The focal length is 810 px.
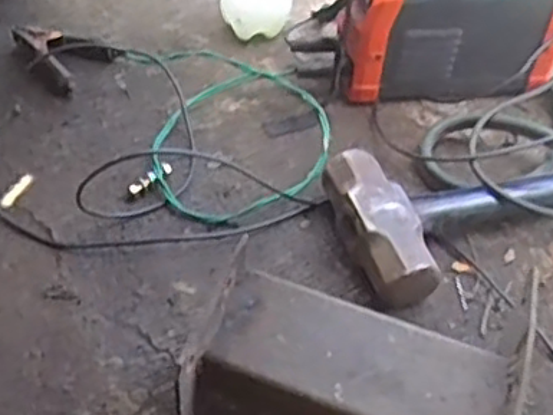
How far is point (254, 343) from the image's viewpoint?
0.644 metres

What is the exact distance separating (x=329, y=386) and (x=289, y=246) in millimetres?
223

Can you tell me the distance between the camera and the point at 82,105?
3.055 feet

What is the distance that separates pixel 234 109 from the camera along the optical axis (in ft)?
3.090

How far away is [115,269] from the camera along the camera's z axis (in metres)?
0.798

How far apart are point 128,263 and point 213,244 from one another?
86 millimetres

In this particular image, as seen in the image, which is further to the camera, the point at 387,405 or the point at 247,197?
the point at 247,197

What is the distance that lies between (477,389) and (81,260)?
15.46 inches

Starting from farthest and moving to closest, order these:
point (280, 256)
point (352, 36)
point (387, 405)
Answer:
1. point (352, 36)
2. point (280, 256)
3. point (387, 405)

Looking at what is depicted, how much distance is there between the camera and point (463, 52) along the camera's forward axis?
0.913 m

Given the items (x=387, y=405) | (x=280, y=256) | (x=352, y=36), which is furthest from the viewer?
(x=352, y=36)

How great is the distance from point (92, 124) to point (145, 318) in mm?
265

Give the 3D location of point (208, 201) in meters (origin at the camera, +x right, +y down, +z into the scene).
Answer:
(-0.072, -0.006, 0.852)

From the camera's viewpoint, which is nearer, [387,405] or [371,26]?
[387,405]

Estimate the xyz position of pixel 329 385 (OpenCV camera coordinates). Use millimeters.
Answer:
(39, 133, 625)

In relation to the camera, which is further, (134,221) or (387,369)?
(134,221)

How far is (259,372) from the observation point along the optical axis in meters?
0.626

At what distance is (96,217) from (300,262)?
21.5cm

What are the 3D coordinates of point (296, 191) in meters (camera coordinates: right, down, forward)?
(0.020, -0.017, 0.859)

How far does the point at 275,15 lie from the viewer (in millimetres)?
999

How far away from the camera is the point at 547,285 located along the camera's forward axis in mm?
809

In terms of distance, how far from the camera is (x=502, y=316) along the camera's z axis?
776 millimetres

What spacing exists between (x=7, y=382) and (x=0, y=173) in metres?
0.246
